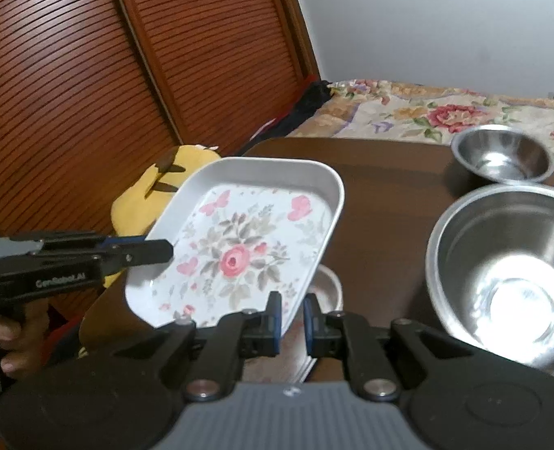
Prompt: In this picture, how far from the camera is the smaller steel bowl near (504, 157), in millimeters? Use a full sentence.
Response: Looking through the camera, the smaller steel bowl near (504, 157) is about 275 millimeters away.

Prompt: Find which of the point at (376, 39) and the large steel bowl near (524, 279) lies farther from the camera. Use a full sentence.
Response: In this photo, of the point at (376, 39) and the large steel bowl near (524, 279), the more distant one is the point at (376, 39).

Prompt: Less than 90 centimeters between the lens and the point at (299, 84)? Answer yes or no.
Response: No

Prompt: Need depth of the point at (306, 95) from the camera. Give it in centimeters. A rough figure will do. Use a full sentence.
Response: The range from the camera to the point at (306, 95) is 119 centimeters.

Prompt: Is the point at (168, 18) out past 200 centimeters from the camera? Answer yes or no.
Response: No

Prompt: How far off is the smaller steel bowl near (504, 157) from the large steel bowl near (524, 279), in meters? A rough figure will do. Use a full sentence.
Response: As the crow flies, the large steel bowl near (524, 279) to the smaller steel bowl near (504, 157) is 0.18 meters.

